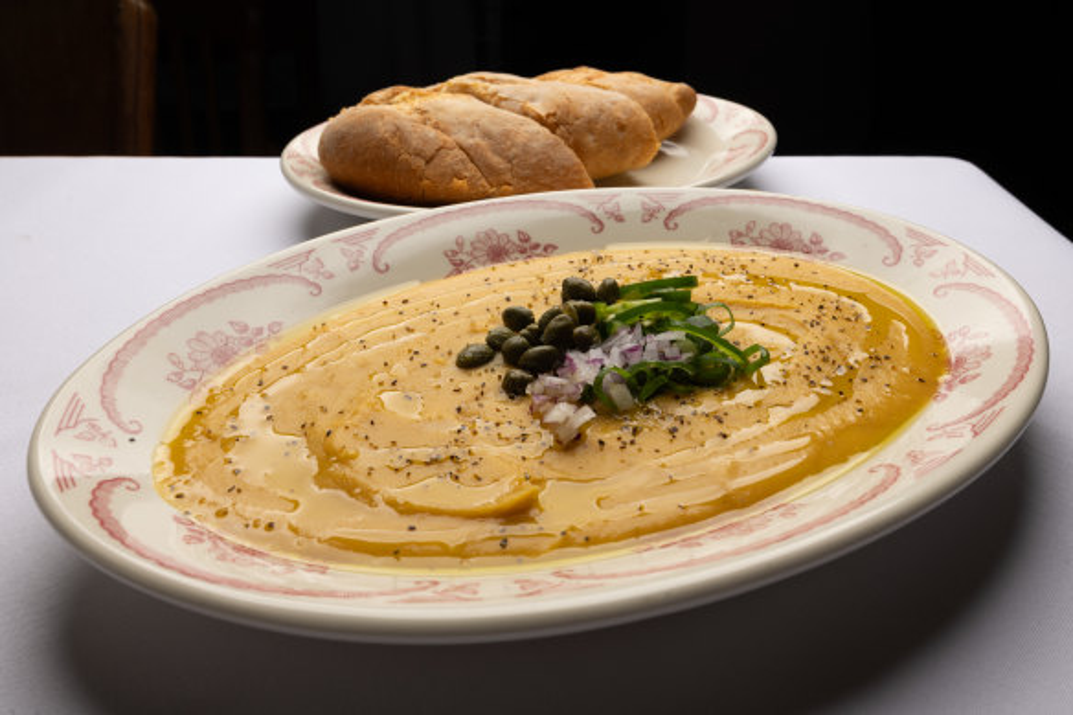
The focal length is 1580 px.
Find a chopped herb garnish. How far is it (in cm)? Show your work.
Location: (616, 350)
Edges: (462, 364), (763, 346)
Span in pixels = sqrt((763 - 462)^2 + (364 - 346)^2) = 302 px
Actual span ≈ 8.8 cm
Depth = focal length * actual span / span in pixels = 1580 * 8.8 / 302 = 46.0 cm
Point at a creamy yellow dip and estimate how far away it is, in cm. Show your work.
Location: (491, 462)
Edges: (155, 473), (943, 357)
Span in pixels = sqrt((943 - 155)^2 + (473 - 357)^2) = 796 px
Actual span ≈ 22.0 cm
Depth = focal length * actual span / span in pixels = 1580 * 22.0 / 796 = 43.7 cm
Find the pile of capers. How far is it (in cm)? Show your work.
Location: (542, 333)
Edges: (463, 368), (618, 289)
Span in pixels = sqrt((618 - 463)^2 + (368 - 289)^2) = 174 px
Actual span ≈ 5.2 cm
Depth = focal length * actual span / span in pixels = 1580 * 5.2 / 174 = 47.2 cm
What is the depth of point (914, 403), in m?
0.44
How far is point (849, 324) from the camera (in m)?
0.49
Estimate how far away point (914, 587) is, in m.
0.39
